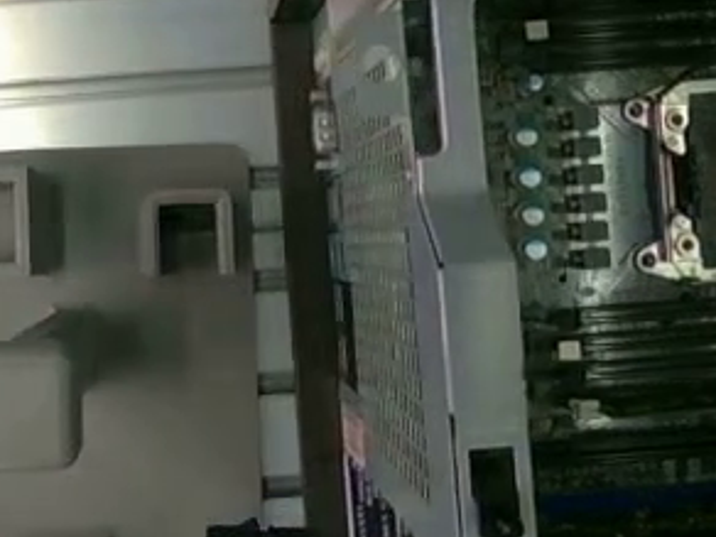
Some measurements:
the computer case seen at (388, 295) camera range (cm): 27
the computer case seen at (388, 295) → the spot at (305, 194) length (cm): 10
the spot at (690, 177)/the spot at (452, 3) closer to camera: spot at (452, 3)
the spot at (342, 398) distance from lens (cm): 36
